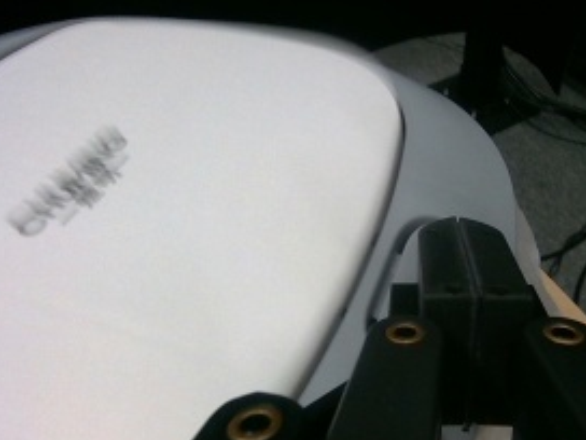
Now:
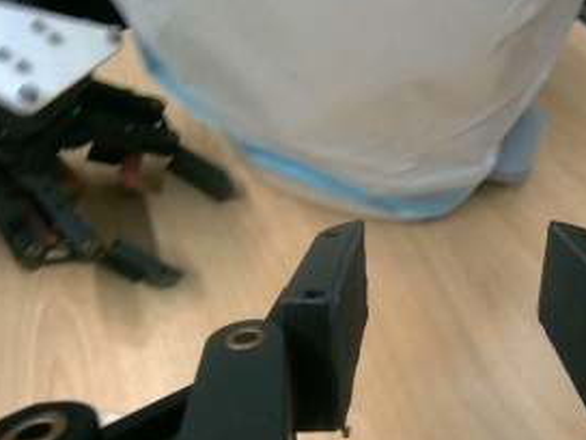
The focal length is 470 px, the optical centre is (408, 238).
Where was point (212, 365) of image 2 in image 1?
on the gripper
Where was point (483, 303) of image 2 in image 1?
out of view
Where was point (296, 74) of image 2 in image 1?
out of view
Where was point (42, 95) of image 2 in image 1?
out of view
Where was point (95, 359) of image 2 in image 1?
out of view
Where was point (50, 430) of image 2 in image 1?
on the gripper
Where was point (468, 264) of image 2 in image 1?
out of view
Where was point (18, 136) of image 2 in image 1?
out of view
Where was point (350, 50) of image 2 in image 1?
out of view
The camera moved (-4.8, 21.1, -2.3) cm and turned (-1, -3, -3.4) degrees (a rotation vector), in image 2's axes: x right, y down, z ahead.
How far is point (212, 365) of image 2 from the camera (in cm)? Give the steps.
Same point in image 1: it moves with the camera, so can't triangulate
Depth ≈ 6.3 cm
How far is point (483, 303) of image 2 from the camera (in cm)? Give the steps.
Same point in image 1: out of view, so can't triangulate
Depth ≈ 27.0 cm
